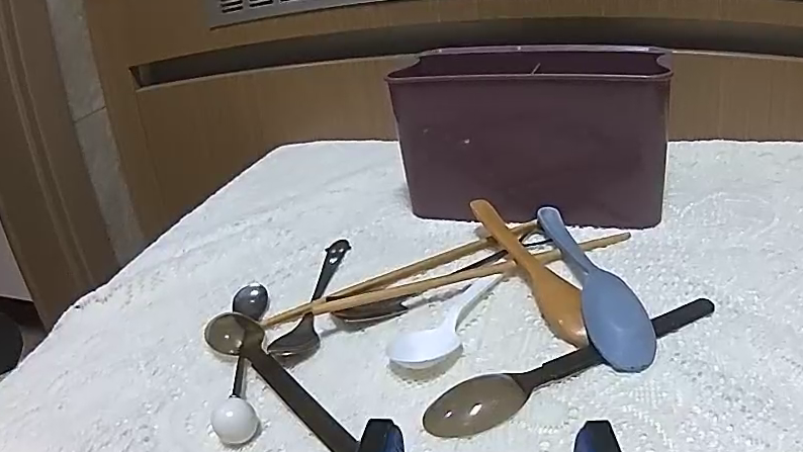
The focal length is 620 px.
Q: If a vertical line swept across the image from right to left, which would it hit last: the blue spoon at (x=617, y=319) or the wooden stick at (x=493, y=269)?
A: The wooden stick
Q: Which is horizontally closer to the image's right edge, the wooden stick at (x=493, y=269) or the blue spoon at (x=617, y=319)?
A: The blue spoon
